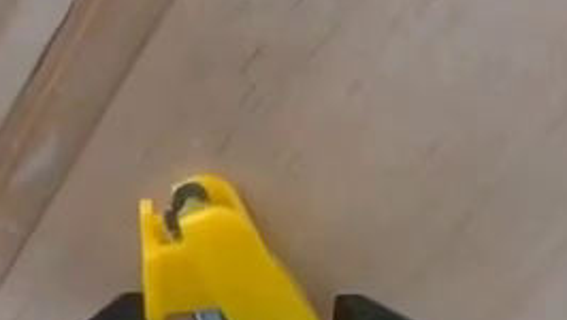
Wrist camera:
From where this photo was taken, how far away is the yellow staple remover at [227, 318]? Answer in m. 0.106 m
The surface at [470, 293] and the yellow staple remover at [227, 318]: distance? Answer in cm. 5.0 cm
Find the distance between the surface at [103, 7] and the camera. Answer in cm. 10.2 cm
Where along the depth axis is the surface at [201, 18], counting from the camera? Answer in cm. 10.7 cm
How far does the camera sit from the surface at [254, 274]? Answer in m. 0.096 m
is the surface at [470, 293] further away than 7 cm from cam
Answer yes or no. yes
